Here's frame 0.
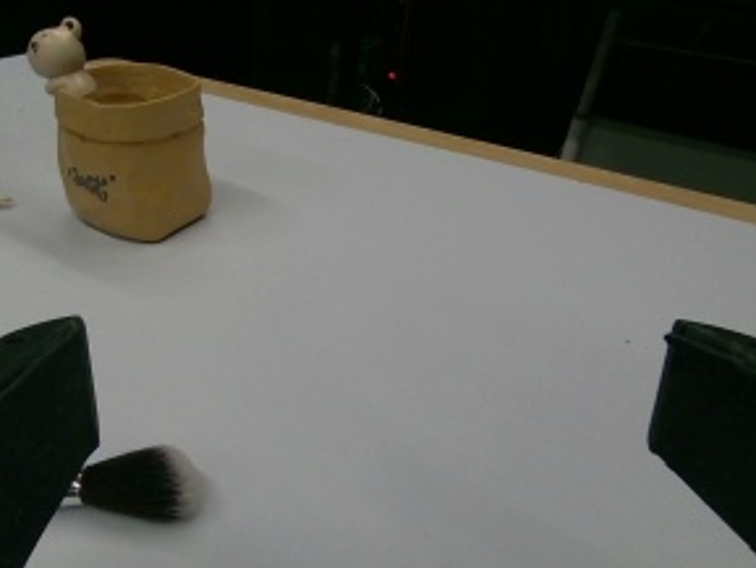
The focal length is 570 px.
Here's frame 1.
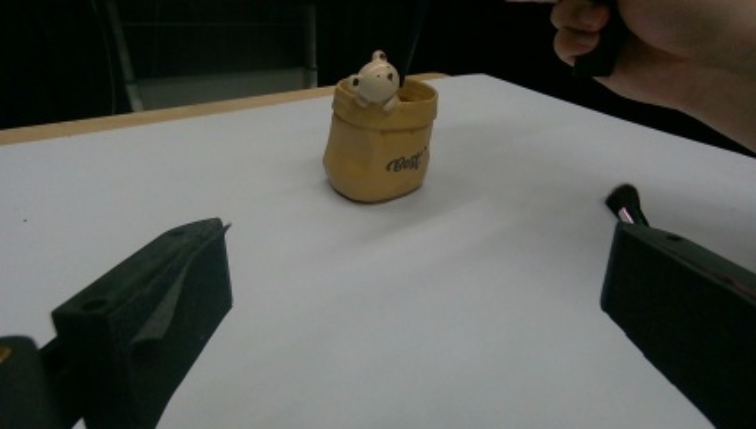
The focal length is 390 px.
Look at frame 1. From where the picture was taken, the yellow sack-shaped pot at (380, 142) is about 10.6 in away.
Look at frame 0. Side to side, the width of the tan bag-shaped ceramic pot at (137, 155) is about 3.0 in.
